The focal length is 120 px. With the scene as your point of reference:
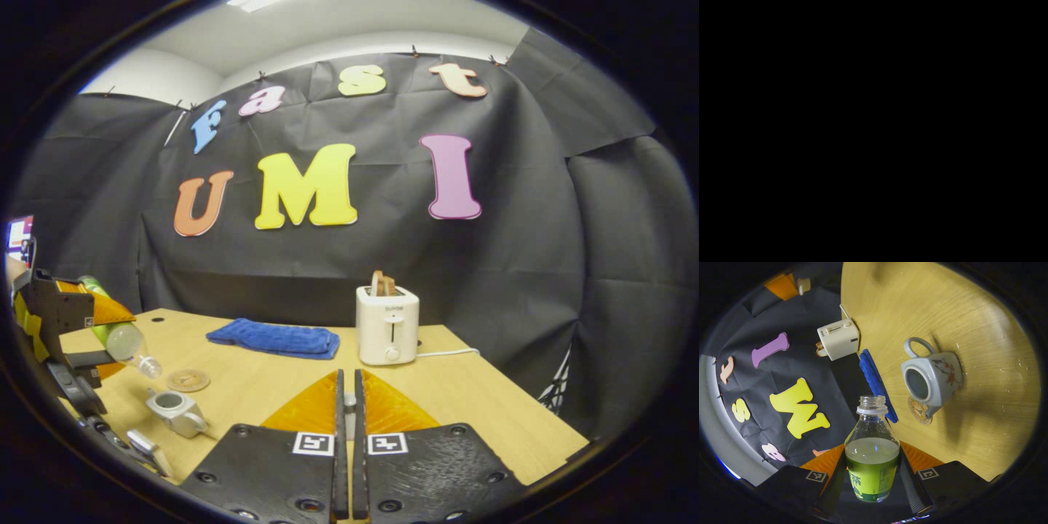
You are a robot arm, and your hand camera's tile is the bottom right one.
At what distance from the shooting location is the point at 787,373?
0.515 m

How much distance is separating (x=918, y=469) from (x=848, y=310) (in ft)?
1.844

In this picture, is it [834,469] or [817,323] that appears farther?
[817,323]

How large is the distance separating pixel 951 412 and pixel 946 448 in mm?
116

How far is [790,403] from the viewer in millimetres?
544

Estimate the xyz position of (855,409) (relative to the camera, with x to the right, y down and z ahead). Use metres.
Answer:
(-0.099, 0.101, 0.626)

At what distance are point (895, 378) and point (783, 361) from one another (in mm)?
621

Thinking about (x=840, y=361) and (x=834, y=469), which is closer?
(x=834, y=469)

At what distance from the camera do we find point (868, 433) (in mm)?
102

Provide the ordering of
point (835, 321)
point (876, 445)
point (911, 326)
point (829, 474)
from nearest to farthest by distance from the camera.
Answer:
point (829, 474), point (876, 445), point (911, 326), point (835, 321)

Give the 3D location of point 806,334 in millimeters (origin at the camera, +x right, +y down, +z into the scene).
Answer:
(-378, -382, 503)

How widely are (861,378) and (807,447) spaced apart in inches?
25.05

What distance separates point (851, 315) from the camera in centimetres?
36.4

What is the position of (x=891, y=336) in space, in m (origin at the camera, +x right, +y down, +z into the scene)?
(0.040, -0.140, 0.227)

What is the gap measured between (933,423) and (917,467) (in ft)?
0.599

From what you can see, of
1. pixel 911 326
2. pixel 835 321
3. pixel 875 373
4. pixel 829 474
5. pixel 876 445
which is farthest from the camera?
pixel 835 321

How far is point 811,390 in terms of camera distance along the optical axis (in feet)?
1.847

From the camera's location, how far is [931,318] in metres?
0.106

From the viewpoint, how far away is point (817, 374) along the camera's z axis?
556 millimetres

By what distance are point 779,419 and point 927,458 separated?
79.8cm

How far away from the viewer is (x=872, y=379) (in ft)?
1.447

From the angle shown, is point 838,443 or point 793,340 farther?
point 838,443

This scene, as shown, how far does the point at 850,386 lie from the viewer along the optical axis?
1.985 ft
